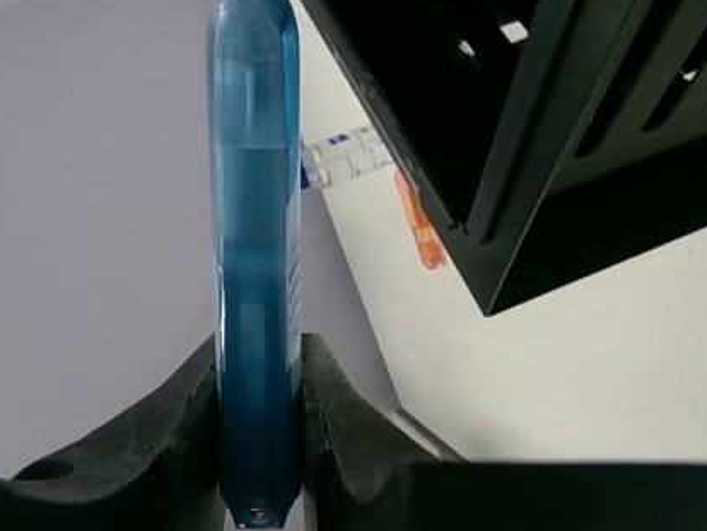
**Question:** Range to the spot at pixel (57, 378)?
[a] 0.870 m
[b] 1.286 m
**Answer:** [a]

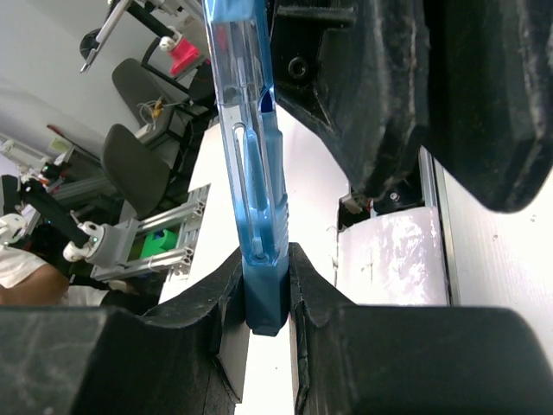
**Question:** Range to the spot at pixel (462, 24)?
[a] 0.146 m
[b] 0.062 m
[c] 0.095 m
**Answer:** [b]

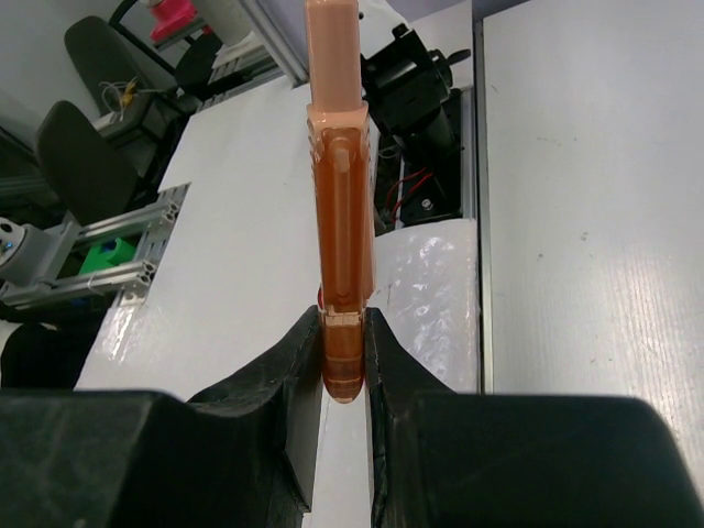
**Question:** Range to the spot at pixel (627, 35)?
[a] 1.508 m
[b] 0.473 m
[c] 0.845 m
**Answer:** [b]

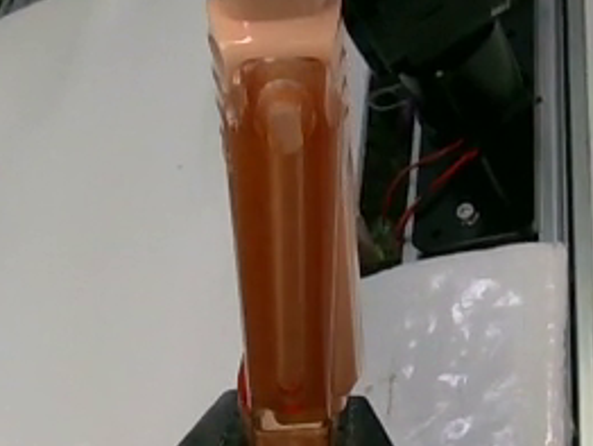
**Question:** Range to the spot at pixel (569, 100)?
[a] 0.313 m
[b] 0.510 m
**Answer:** [b]

